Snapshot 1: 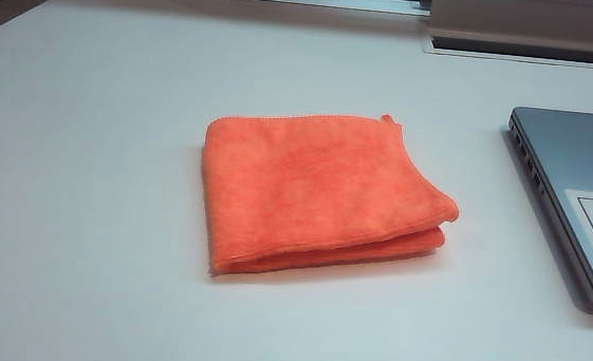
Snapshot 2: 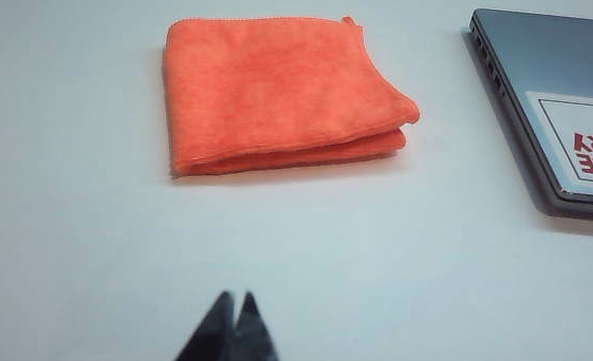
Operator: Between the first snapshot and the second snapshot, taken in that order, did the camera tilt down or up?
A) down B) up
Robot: A) down
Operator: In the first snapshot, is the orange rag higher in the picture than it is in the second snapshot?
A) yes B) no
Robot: B) no
